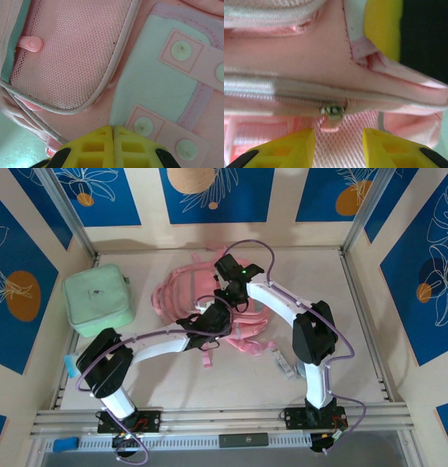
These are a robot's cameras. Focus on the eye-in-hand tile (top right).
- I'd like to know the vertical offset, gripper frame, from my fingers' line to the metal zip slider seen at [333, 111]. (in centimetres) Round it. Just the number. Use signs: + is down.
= -3
